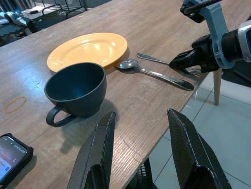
Input: the cup @ (76, 88), width
Answer in millimeters.
Output: The cup @ (76, 88): about 82 mm.
Input: From the camera, how far is the cup @ (76, 88)? Answer in millimeters.
Output: Approximately 284 mm.
